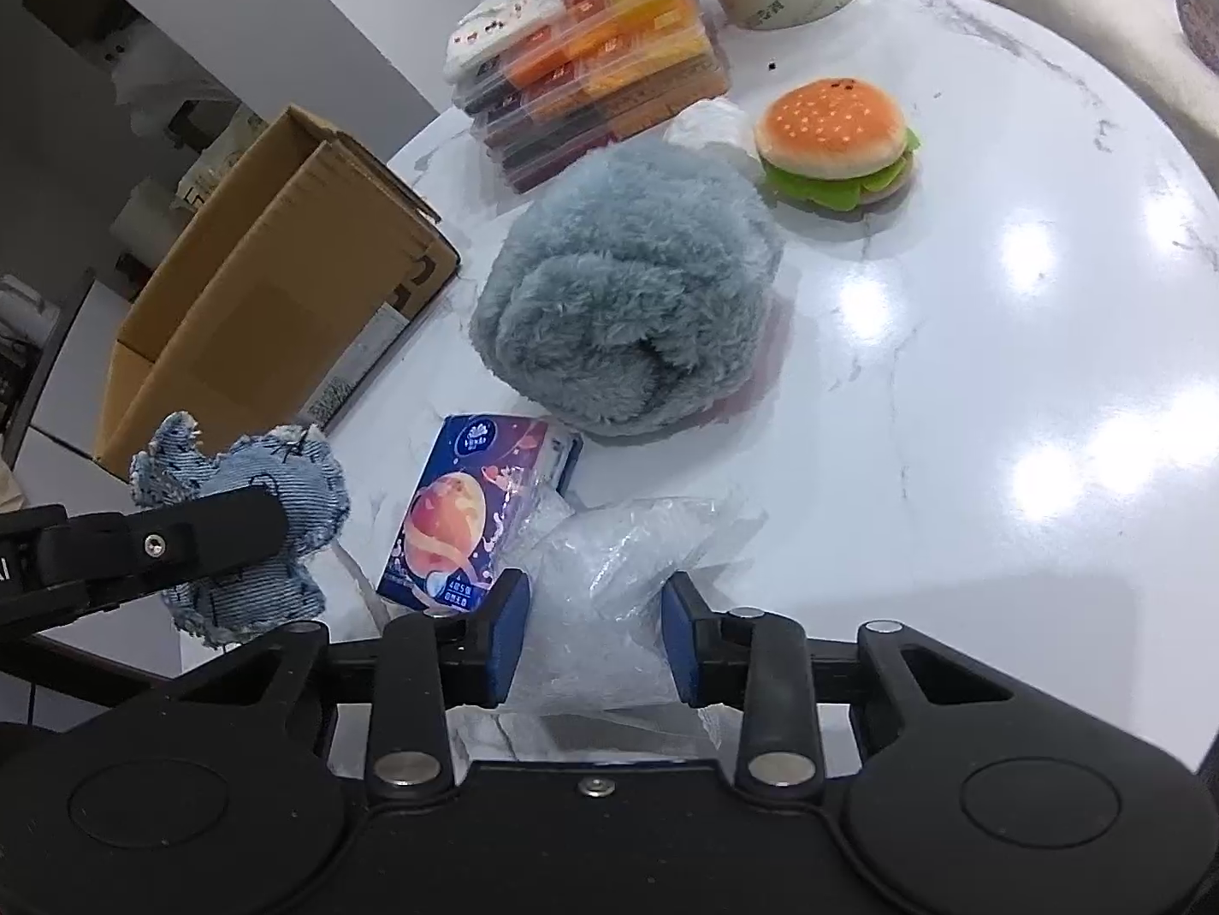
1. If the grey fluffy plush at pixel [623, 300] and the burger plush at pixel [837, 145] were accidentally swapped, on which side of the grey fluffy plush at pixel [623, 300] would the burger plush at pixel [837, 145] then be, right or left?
left
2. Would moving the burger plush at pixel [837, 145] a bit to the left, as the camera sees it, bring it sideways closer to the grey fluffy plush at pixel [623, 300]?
yes
